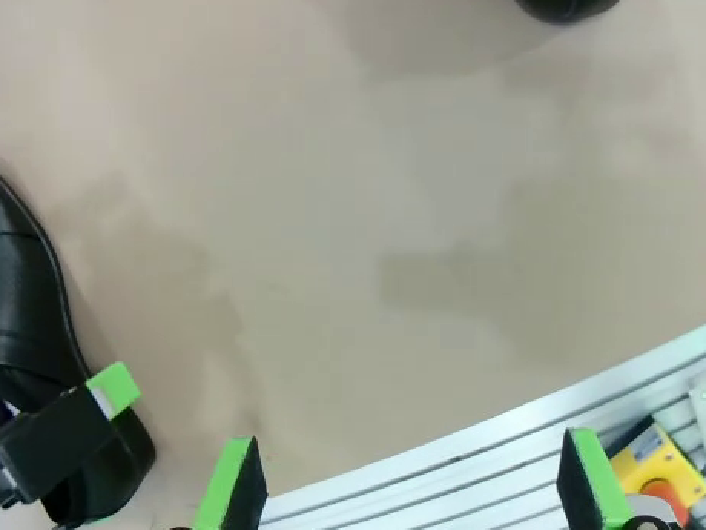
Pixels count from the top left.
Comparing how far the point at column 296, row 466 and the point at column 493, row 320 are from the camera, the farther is the point at column 296, row 466.
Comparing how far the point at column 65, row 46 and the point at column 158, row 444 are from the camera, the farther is the point at column 158, row 444.
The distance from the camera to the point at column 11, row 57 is 34.1 cm.
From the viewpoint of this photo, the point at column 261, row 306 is 33.9 cm away.
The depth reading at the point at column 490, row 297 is 30.8 cm.
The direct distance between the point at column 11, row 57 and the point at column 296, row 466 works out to 36.2 cm.
